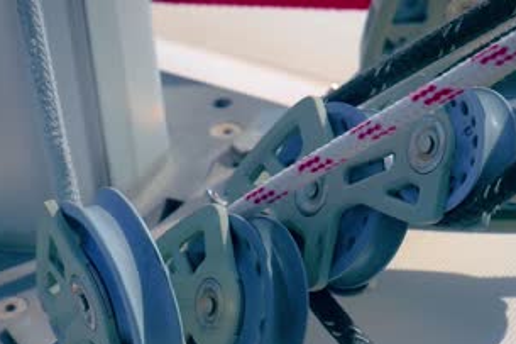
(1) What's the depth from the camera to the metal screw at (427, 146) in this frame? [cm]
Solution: roughly 53.0cm
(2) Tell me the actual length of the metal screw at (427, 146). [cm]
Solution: roughly 1.8cm
